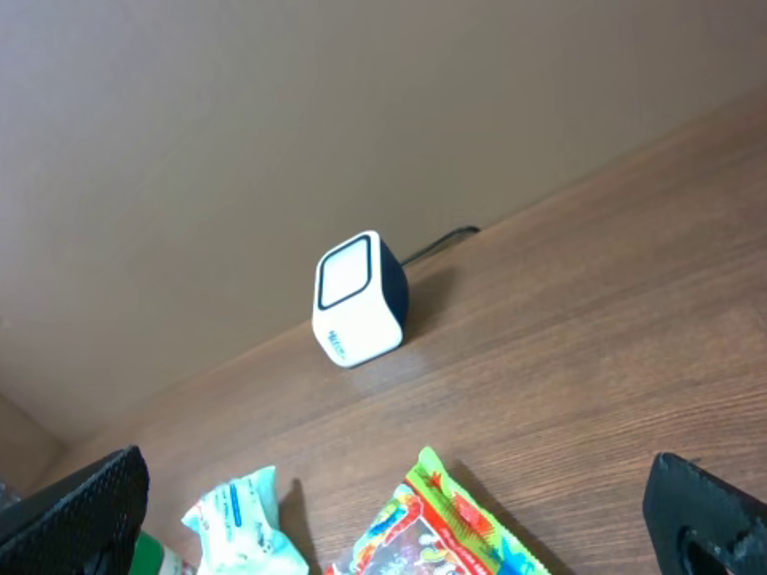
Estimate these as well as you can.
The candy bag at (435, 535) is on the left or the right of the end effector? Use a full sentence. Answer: To bring the tool in line with the candy bag at (435, 535), nudge it right.
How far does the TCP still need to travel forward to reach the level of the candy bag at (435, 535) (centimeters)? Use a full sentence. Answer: The forward distance from the fingertips along the gripper's pointing direction to the candy bag at (435, 535) is 12.4 centimeters.
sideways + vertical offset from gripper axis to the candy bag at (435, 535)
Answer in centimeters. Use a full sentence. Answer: Aligning the claw with the candy bag at (435, 535) in gripper coordinates takes 2.0 centimeters right and 16.5 centimeters down.
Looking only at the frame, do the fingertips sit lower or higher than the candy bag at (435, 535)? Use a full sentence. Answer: In the frame, the fingertips appear higher than the candy bag at (435, 535).
